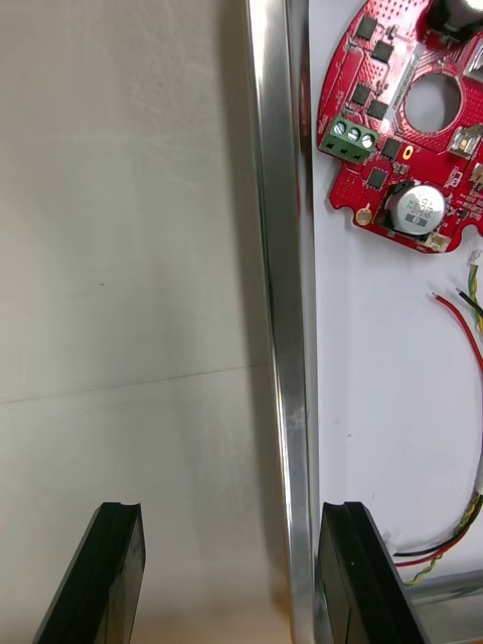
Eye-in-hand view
camera-to-surface at (66, 540) distance:
19.7 cm.
sensor-to-surface at (194, 451) distance:
18.8 cm.
the surface at (437, 609) or the surface at (314, 355) in front:
The surface at (314, 355).
the surface at (240, 528) distance to camera:
21.0 cm.
the surface at (176, 322) depth from viewpoint:
16.3 cm.
sensor-to-surface at (184, 365) distance:
17.0 cm.
line length the surface at (66, 540) to the surface at (194, 451):
8.2 cm.
direct distance the surface at (240, 528)–the surface at (176, 322):
12.2 cm.
